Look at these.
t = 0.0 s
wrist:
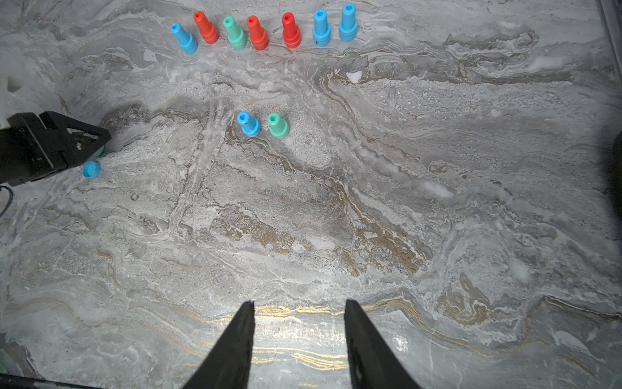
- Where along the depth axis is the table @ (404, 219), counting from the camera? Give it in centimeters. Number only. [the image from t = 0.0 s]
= 26.6
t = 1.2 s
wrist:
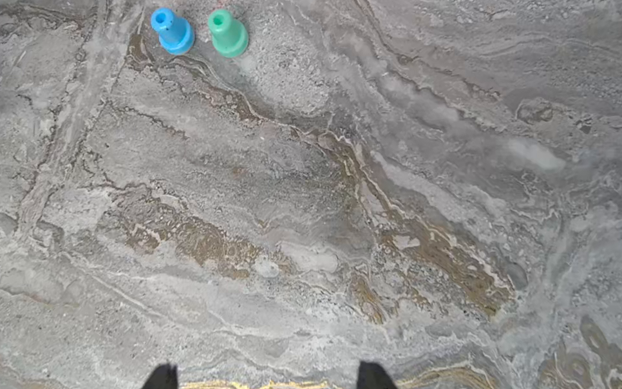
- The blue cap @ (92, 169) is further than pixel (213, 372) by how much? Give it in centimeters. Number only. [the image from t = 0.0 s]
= 29.5
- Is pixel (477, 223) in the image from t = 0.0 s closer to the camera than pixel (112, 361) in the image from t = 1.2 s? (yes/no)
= yes
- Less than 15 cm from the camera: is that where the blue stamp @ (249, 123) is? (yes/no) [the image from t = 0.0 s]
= no
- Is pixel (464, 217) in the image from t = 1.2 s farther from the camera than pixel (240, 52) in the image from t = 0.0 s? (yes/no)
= no
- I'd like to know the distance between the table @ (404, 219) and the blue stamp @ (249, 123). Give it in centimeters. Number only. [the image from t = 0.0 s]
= 23.0
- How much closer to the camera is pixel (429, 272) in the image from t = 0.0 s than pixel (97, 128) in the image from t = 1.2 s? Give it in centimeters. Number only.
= 6.5
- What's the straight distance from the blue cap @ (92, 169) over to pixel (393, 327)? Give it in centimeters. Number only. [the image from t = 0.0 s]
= 49.3
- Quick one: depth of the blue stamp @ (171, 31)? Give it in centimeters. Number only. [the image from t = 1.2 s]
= 28.9
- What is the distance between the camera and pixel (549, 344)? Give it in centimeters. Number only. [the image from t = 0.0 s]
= 22.2
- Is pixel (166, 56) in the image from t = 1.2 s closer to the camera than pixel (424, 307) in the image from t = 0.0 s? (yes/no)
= no
